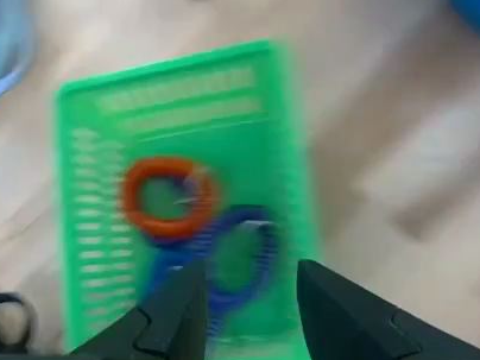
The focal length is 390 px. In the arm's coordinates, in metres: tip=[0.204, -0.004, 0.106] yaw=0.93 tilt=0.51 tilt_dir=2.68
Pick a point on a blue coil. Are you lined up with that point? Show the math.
Blue coil: at (237, 263)
Going straight down, the gripper lands at: (252, 276)
Offset right in the picture ≈ -0.009 m
Offset up in the picture ≈ 0.007 m
Picture right, in the arm's axes = (cos(yaw), sin(yaw)) = (cos(0.93), sin(0.93)) = (0.598, 0.802)
Picture up, in the arm's axes = (-sin(yaw), cos(yaw)) = (-0.802, 0.598)
Move = offset right × picture right + offset up × picture up = -0.009 × (0.598, 0.802) + 0.007 × (-0.802, 0.598) = (-0.011, -0.003) m
New position = tip + move = (0.204, -0.004) + (-0.011, -0.003) = (0.193, -0.007) m
Distance to move = √((-0.011)² + (-0.003)²) = 0.011 m
Lined up (within 0.02 m)? 0.011 < 0.02, so yes
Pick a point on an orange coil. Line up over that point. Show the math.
Orange coil: at (168, 199)
Going straight down, the gripper lands at: (252, 276)
Offset right in the picture ≈ -0.048 m
Offset up in the picture ≈ 0.044 m
Picture right, in the arm's axes = (cos(yaw), sin(yaw)) = (cos(0.93), sin(0.93)) = (0.598, 0.802)
Picture up, in the arm's axes = (-sin(yaw), cos(yaw)) = (-0.802, 0.598)
Move = offset right × picture right + offset up × picture up = -0.048 × (0.598, 0.802) + 0.044 × (-0.802, 0.598) = (-0.064, -0.012) m
New position = tip + move = (0.204, -0.004) + (-0.064, -0.012) = (0.140, -0.016) m
Distance to move = √((-0.064)² + (-0.012)²) = 0.065 m
Lined up to begin with (within 0.02 m)? 0.065 ≥ 0.02, so no
